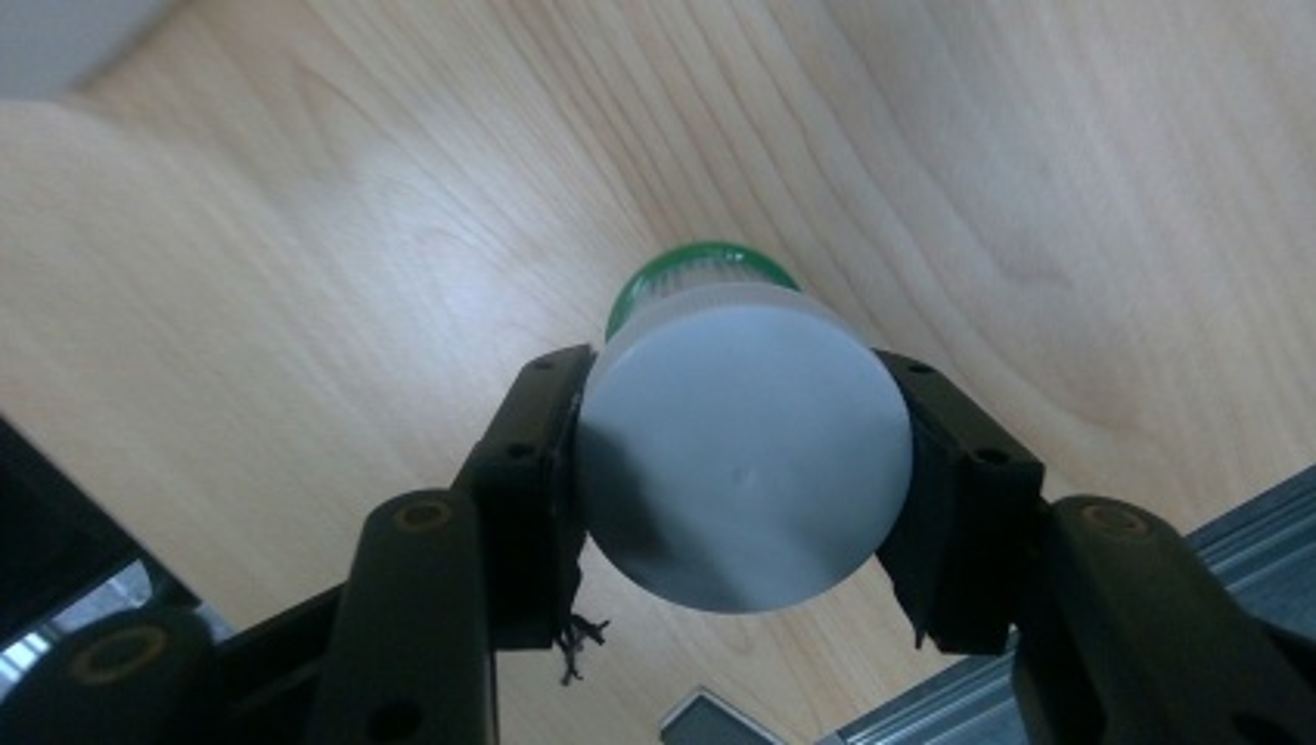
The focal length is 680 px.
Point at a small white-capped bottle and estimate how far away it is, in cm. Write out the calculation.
Position in the image: (746, 457)
Edges: (618, 569), (836, 319)
Apparent size = sqrt((836 - 618)**2 + (569 - 319)**2) = 332 px
True size ~ 4.1 cm
Distance from the camera = focal length * true size / apparent size = 680 * 4.1 / 332 = 8.4 cm
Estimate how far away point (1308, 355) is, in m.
0.186
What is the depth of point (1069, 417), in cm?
19.1
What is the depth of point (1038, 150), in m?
0.169
